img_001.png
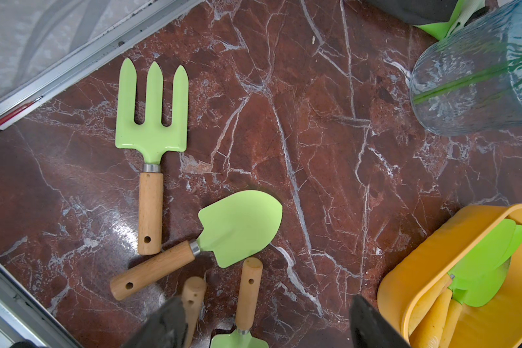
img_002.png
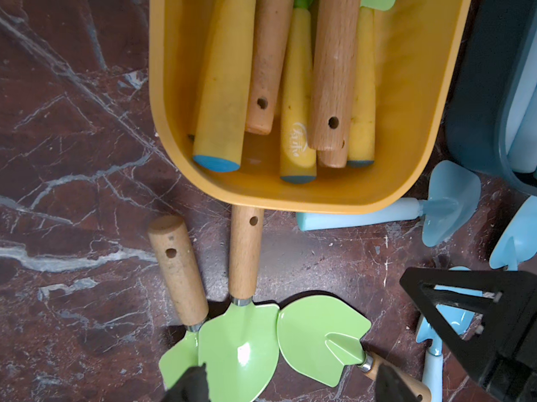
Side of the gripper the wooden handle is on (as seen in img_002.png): left
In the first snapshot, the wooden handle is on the left.
